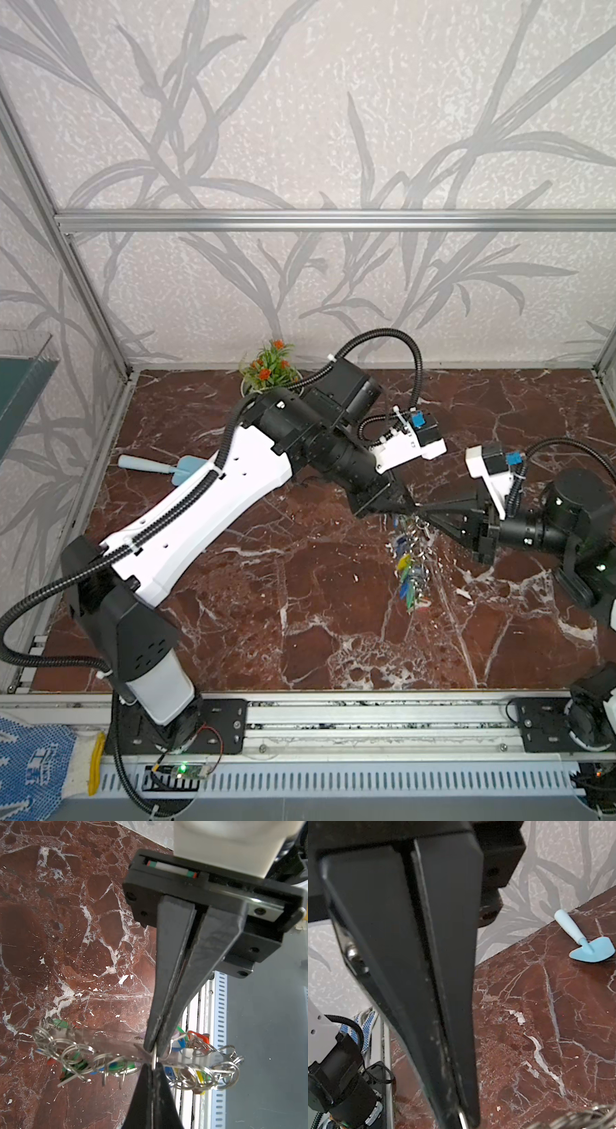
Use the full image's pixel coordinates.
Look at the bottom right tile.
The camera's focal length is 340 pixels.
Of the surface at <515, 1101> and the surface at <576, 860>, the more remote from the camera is the surface at <576, 860>.
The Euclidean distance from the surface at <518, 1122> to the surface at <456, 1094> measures 35 cm.
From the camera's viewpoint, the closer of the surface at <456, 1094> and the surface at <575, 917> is the surface at <456, 1094>.
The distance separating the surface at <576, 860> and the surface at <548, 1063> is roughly 52 cm.
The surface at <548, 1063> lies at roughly 45 cm from the camera.
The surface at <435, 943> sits 9 cm from the camera.
